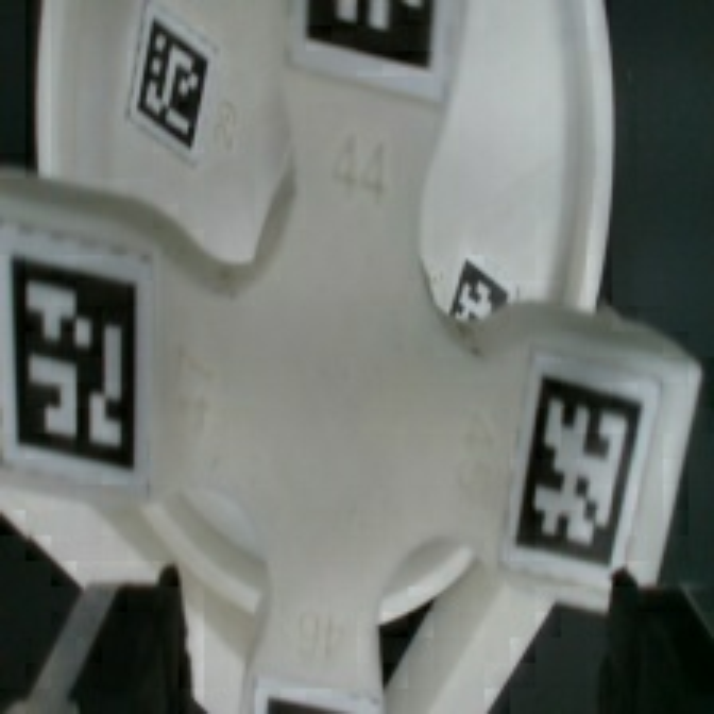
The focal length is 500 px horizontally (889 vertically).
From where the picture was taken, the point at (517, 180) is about 0.194 meters away.
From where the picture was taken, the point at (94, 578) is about 0.186 meters away.
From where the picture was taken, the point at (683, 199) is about 0.203 meters away.
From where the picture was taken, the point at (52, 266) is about 0.080 meters away.
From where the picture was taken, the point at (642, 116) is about 0.195 meters away.
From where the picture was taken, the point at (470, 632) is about 0.204 meters away.
